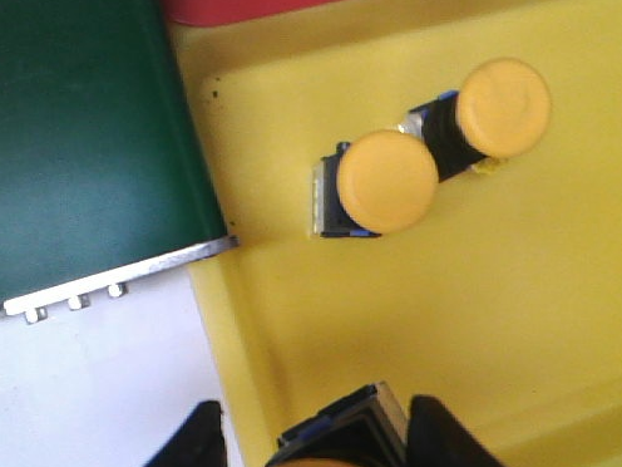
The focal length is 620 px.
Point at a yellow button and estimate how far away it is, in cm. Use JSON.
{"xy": [388, 168], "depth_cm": 22.6}
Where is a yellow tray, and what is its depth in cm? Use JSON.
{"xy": [549, 303], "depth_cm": 32.1}
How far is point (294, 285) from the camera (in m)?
0.296
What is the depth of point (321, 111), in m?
0.298
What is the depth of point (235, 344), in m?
0.263
